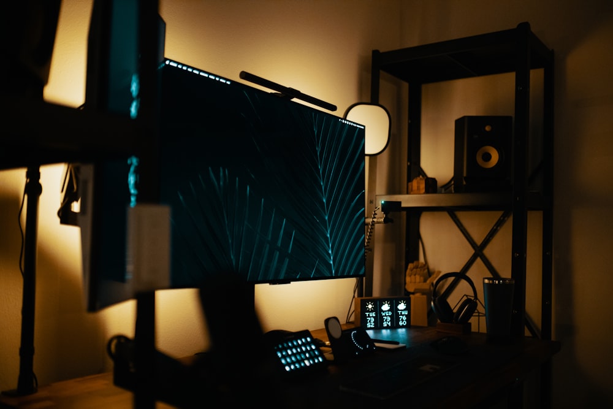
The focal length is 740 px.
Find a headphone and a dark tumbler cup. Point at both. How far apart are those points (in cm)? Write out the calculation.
Headphone: pixel (447, 309), depth ≈ 234.5 cm
Dark tumbler cup: pixel (498, 308), depth ≈ 221.1 cm
Difference across the image ≈ 12.8 cm
Depth difference = 234.5 - 221.1 = 13.4 cm
Straight-line distance = √(difference across the image² + depth difference²) = √(12.8² + 13.4²) = 18.5 cm
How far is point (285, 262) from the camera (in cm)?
185.4
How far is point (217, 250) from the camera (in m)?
1.67
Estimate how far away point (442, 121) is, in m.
3.04
